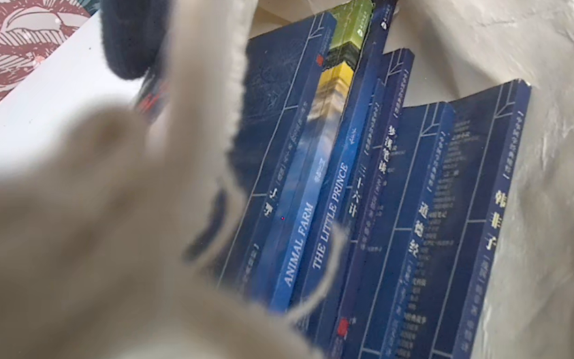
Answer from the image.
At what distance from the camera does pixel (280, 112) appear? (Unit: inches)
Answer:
10.1 inches
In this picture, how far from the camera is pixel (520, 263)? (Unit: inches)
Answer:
7.4 inches
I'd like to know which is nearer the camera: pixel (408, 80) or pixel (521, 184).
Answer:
Pixel (521, 184)
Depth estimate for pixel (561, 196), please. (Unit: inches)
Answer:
6.7 inches
